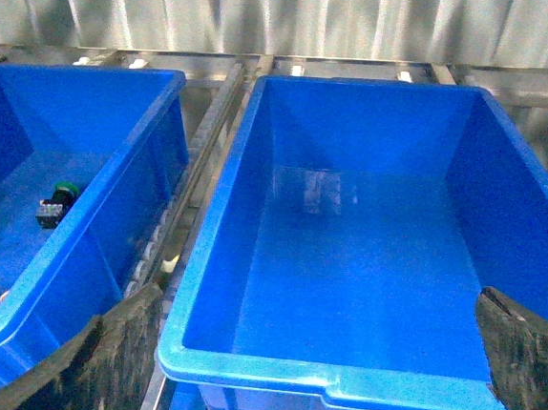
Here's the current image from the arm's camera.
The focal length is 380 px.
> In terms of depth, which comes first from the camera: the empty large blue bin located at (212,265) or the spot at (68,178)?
the empty large blue bin located at (212,265)
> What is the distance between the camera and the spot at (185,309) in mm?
~288 mm
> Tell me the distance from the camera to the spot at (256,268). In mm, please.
~542 mm
